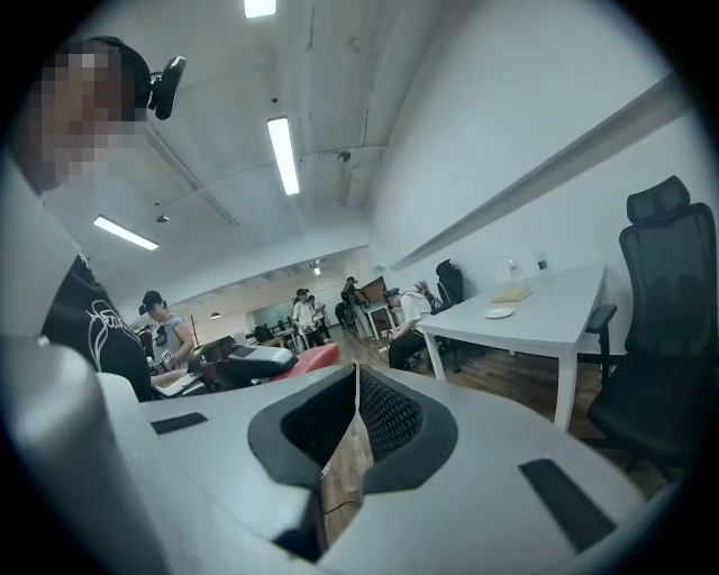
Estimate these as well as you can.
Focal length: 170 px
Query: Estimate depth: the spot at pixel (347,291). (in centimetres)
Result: 401.5 centimetres
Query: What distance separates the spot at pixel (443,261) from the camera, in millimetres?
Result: 2075 millimetres
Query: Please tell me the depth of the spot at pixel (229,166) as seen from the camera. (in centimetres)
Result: 166.0 centimetres
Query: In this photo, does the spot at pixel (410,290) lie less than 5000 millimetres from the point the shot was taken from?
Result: yes
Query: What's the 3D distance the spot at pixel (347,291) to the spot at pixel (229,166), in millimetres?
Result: 3260 millimetres
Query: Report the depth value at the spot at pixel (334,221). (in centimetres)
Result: 341.1 centimetres
